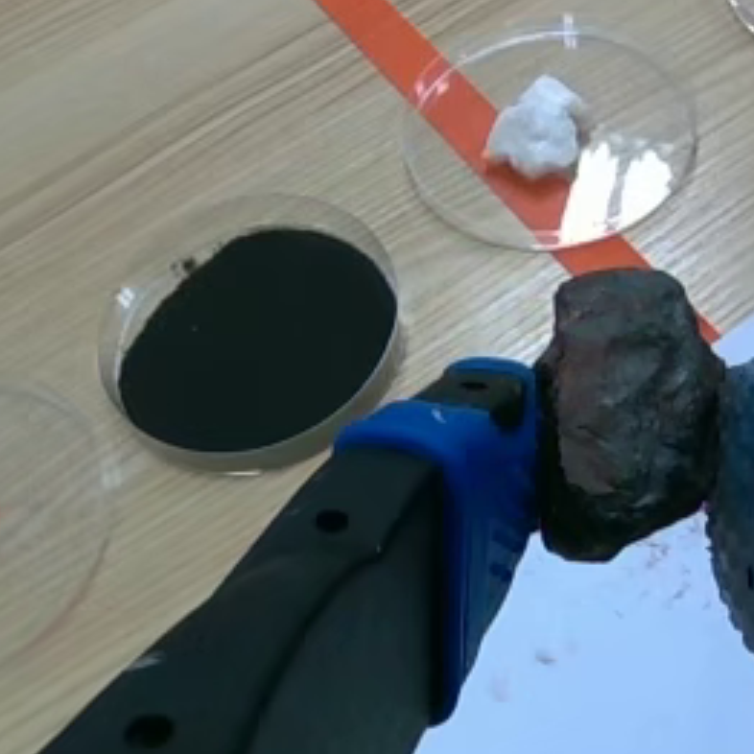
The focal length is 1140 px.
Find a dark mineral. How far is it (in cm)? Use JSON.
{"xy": [634, 378], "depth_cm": 12.7}
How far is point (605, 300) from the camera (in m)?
0.129
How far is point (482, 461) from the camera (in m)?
0.120
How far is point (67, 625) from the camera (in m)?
0.289
